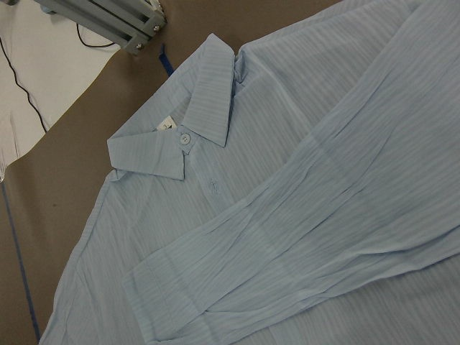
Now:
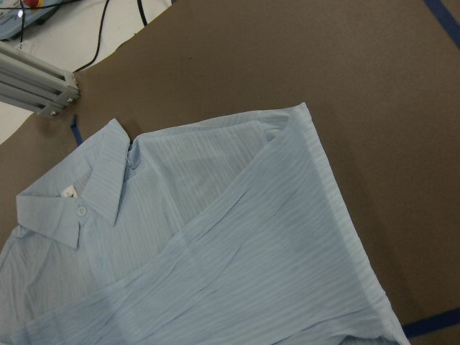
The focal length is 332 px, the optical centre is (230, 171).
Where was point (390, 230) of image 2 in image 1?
out of view
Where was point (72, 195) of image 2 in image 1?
[170, 127]
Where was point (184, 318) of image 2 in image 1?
[328, 224]
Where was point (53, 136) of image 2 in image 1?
[139, 72]
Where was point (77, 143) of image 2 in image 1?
[168, 73]
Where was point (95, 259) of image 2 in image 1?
[208, 184]
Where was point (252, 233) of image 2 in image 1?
[405, 115]
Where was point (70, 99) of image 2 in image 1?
[157, 27]
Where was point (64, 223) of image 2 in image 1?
[165, 156]
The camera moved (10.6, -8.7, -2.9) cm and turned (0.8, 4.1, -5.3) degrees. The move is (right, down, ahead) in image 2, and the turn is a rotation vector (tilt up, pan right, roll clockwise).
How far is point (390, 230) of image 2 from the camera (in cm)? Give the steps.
In image 1: out of view, so can't triangulate
Depth by eye ≈ 26.1 cm
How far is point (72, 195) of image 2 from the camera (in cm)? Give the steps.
In image 1: (170, 127)
Lens distortion: small
Without the rotation = (170, 127) rotated by (-0.8, -4.1, 5.3) degrees = (149, 125)
Parallax in x = 149 − 72 = 77 px
Pixels from centre = 149 − 230 = -81 px
Depth = (focal length × move right − pixels from centre × move ahead) ÷ parallax = (332 × 10.6 − (-81) × (-2.9)) ÷ 77 = (3519.2 − 234.9) ÷ 77 = 3284.3 ÷ 77 = 42.7 cm
